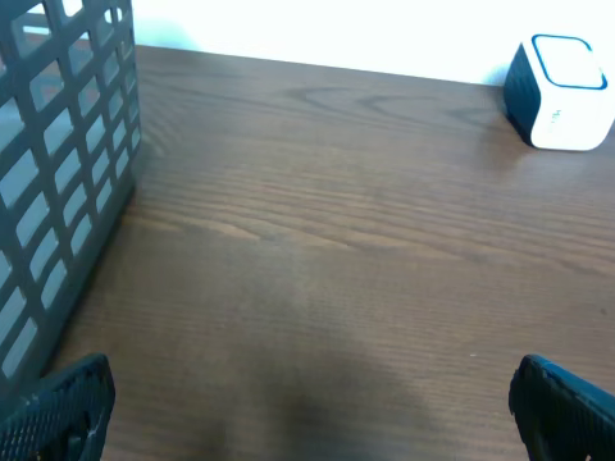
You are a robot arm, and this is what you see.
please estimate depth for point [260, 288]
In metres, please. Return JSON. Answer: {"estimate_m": 0.28}
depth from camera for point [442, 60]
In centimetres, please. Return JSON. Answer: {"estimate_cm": 55}
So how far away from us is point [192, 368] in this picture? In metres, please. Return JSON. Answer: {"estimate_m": 0.23}
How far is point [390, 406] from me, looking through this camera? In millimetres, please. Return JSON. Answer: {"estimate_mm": 230}
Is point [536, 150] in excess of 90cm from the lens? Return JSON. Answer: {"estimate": false}
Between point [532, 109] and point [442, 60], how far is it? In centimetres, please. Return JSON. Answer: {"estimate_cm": 16}
